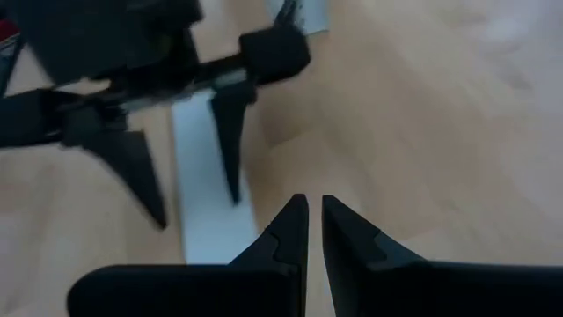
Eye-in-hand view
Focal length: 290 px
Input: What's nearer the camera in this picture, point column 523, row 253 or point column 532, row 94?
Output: Point column 523, row 253
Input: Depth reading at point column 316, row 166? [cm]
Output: 20.5 centimeters
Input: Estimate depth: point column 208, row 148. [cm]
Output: 24.0 centimeters
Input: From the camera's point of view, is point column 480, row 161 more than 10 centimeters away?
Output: Yep
